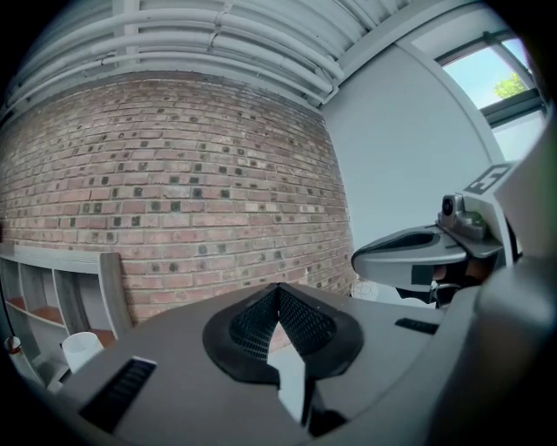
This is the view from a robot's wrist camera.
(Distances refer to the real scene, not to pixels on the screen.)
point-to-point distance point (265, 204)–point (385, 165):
90.0 centimetres
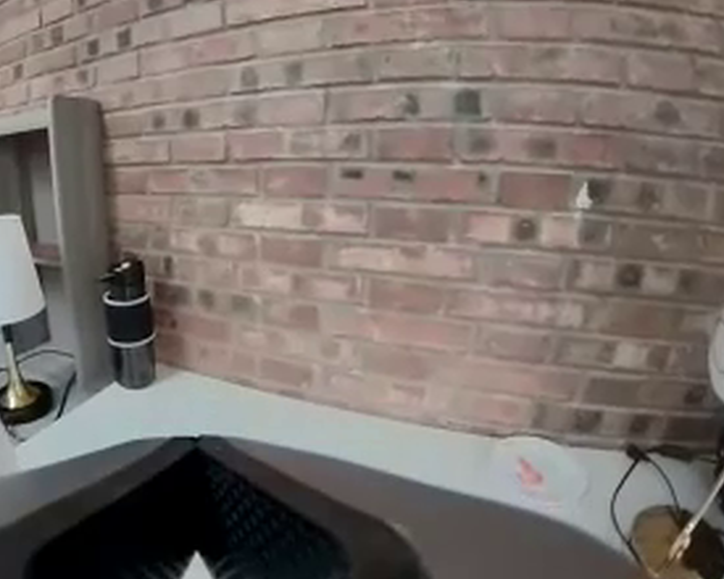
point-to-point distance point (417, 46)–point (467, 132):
14.2 centimetres
